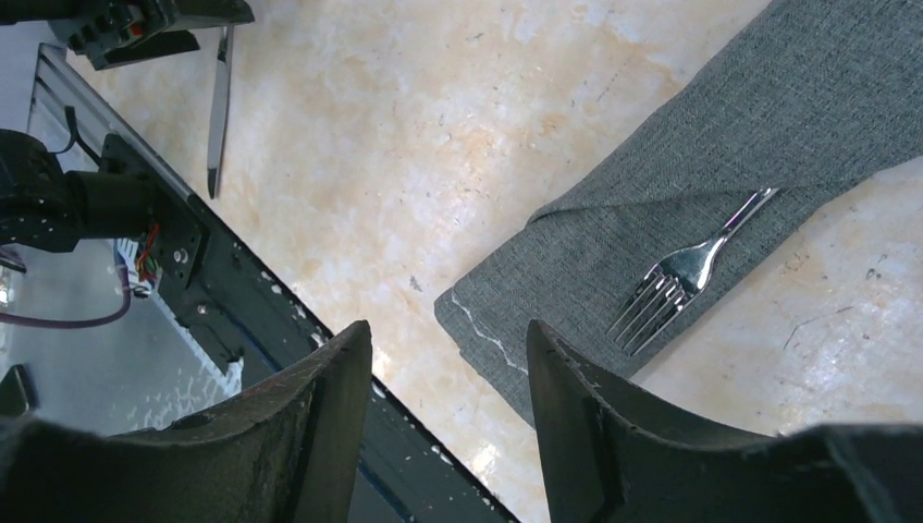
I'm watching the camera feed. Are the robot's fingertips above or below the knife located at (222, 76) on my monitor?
below
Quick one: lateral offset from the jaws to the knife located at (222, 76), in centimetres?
20.1 to the left
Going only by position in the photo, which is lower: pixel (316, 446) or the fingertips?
pixel (316, 446)
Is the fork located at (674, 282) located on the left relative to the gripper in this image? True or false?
false
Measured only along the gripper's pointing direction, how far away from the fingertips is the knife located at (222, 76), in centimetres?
30.3
